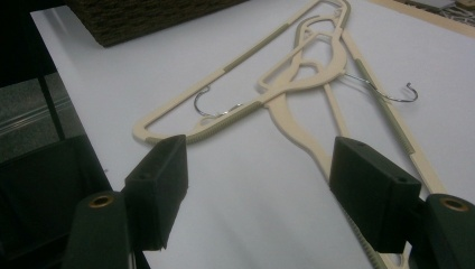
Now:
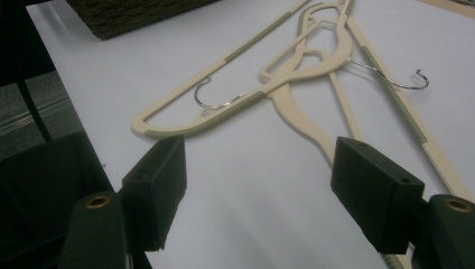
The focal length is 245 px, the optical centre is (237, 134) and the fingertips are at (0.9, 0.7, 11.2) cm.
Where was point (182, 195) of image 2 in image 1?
[183, 195]
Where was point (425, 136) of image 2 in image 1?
[413, 147]
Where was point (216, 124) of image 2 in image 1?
[215, 133]
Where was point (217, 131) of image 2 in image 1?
[216, 139]
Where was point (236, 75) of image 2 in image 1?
[235, 85]
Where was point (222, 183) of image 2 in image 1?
[220, 188]
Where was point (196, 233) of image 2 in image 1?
[195, 235]
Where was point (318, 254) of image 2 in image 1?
[311, 258]
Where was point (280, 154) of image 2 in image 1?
[276, 162]
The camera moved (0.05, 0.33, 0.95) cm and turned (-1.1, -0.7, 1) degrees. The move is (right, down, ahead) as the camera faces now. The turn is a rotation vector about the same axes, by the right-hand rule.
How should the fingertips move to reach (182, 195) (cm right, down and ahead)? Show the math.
Same point in image 1: (183, 195)
Lens distortion: small
Without the rotation = (183, 195) rotated by (1.1, 0.7, -1) degrees = (187, 191)
Disparity in x = 187 − 182 = 5 px, too small to triangulate
Depth by eye ≈ 10.1 cm
Right of the camera = (x − centre x) × depth / focal length = (182 − 237) × 10.1 / 245 = -2.3 cm
Down from the camera = (y − centre y) × depth / focal length = (195 − 134) × 10.1 / 245 = 2.5 cm
Offset = (right, down, depth) − fingertips = (-2.3, 2.5, 10.1) − (0.9, 0.7, 11.2) = (-3.2, 1.8, -1.1) cm
Between the fingers? maybe
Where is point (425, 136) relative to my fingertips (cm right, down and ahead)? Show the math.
Same point in image 1: (413, 147)
Lens distortion: small
Without the rotation = (413, 147) rotated by (1.1, 0.7, -1) degrees = (418, 139)
Disparity in x = 418 − 425 = -7 px, too small to triangulate
Depth by eye ≈ 20.9 cm
Right of the camera ≈ 16.3 cm
Down from the camera ≈ 0.1 cm
Offset = (right, down, depth) − fingertips = (16.3, 0.1, 20.9) − (0.9, 0.7, 11.2) = (15.4, -0.6, 9.7) cm
Between the fingers? no
